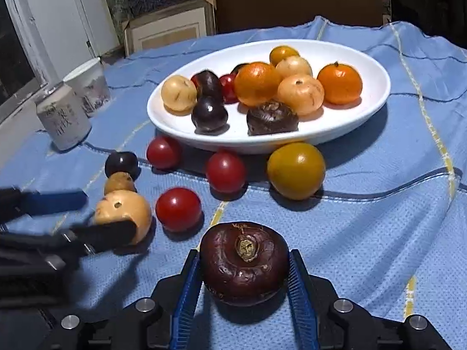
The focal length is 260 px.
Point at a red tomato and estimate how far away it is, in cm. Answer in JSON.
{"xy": [179, 205], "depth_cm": 15.6}
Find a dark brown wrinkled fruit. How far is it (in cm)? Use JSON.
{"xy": [242, 256], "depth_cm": 11.0}
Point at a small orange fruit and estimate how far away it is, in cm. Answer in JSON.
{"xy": [340, 80], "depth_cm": 20.8}
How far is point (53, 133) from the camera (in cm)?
28.3
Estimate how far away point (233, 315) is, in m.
0.127
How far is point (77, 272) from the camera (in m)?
0.163
